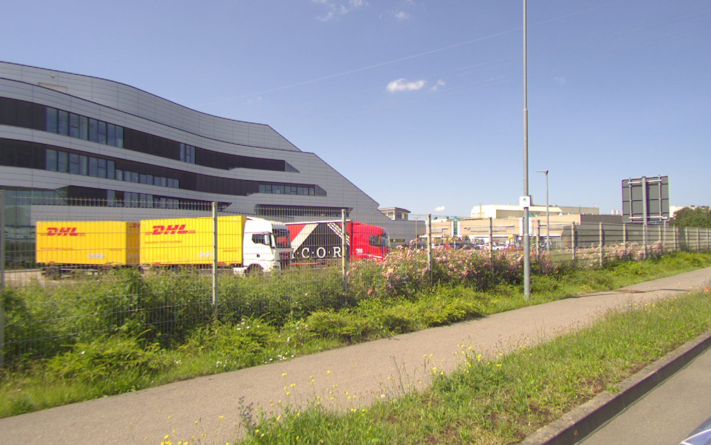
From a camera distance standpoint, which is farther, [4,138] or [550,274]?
[4,138]

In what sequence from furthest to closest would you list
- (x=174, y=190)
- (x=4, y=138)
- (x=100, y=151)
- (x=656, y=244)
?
(x=174, y=190), (x=100, y=151), (x=4, y=138), (x=656, y=244)

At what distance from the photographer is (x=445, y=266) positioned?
1020 centimetres

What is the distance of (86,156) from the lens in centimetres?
5083

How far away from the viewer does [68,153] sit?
48741mm

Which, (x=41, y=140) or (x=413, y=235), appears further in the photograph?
(x=41, y=140)

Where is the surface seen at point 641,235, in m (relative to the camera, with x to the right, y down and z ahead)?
(12.32, 0.55, 19.01)

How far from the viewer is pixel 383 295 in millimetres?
8512

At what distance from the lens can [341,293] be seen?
25.9ft

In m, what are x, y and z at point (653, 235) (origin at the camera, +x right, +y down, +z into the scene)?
(13.59, 0.56, 20.11)

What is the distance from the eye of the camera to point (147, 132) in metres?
59.1

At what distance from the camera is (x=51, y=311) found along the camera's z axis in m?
5.88

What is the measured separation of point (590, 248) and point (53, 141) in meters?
52.6

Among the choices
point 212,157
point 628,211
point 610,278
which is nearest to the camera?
point 610,278

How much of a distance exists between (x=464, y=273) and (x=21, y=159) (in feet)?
168

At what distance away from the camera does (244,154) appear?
7595cm

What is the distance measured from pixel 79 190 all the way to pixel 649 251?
2144 inches

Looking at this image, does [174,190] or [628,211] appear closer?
[628,211]

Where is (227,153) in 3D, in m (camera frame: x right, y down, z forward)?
(-21.83, -11.27, 73.68)

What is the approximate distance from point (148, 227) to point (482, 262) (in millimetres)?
24236

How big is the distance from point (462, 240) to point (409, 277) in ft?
6.36

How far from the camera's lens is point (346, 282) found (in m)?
9.04

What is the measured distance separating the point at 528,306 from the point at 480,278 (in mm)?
1657
